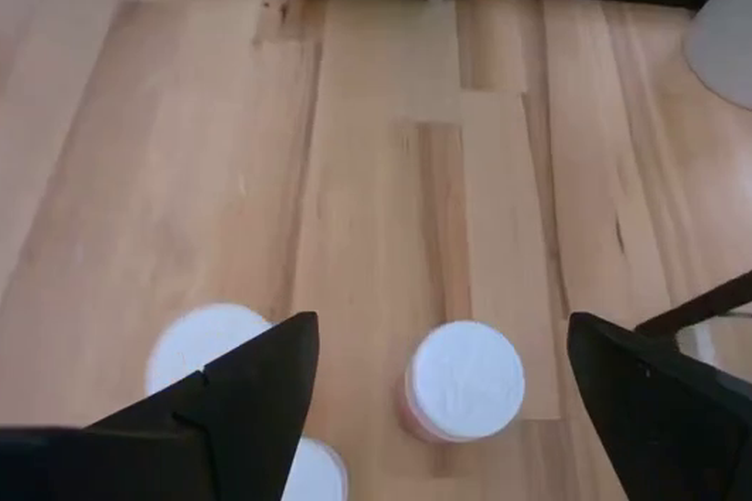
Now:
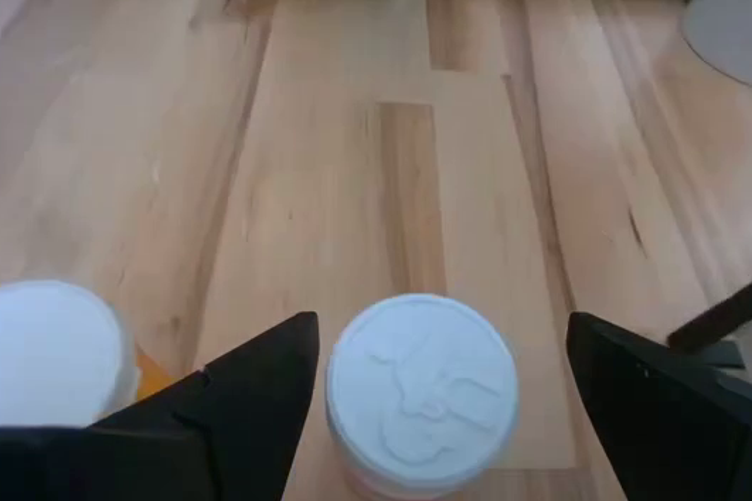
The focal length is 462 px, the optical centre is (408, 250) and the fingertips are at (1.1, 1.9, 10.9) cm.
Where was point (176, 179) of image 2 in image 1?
[258, 190]
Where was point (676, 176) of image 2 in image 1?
[658, 187]
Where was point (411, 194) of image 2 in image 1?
[444, 209]
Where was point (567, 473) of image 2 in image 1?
[552, 423]
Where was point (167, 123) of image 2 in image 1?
[245, 141]
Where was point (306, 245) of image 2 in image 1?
[364, 252]
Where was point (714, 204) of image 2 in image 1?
[687, 215]
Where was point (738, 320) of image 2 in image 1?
[681, 324]
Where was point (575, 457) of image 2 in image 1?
[559, 412]
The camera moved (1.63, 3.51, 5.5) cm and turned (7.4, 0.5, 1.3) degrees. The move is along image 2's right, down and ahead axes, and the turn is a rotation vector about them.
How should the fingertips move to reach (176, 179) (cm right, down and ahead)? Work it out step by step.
In image 1: (258, 190)
Lens distortion: small
With the camera's turn undone = (258, 190) rotated by (-7.4, -0.5, -1.3) degrees = (254, 253)
Shift in x = 254 - 176 = 78 px
Pixels from centre = 254 - 408 = -154 px
Depth = (focal length * move right - pixels from centre * move ahead) / shift = (462 * 1.63 - (-154) * 5.5) / 78 = (753.06 - (-847)) / 78 = 1600.06 / 78 = 20.5 cm
Right of the camera = (x - centre x) * depth / focal length = (176 - 408) * 20.5 / 462 = -10.3 cm
Down from the camera = (y - centre y) * depth / focal length = (179 - 250) * 20.5 / 462 = -3.2 cm
Offset = (right, down, depth) - fingertips = (-10.3, -3.2, 20.5) - (1.1, 1.9, 10.9) = (-11.4, -5.1, 9.6) cm
Between the fingers? no
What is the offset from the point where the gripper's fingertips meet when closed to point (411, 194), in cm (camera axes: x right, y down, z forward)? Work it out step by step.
In image 1: (444, 209)
Lens distortion: small
With the camera's turn undone = (444, 209) rotated by (-7.4, -0.5, -1.3) degrees = (440, 268)
Shift in y = 268 - 194 = 74 px
Pixels from centre = 268 - 250 = 18 px
Depth = (focal length * move down - pixels from centre * move ahead) / shift = (462 * 3.51 - 18 * 5.5) / 74 = (1621.62 - 99) / 74 = 1522.62 / 74 = 20.6 cm
Right of the camera = (x - centre x) * depth / focal length = (411 - 408) * 20.6 / 462 = 0.1 cm
Down from the camera = (y - centre y) * depth / focal length = (194 - 250) * 20.6 / 462 = -2.5 cm
Offset = (right, down, depth) - fingertips = (0.1, -2.5, 20.6) - (1.1, 1.9, 10.9) = (-1.0, -4.4, 9.7) cm
Between the fingers? no
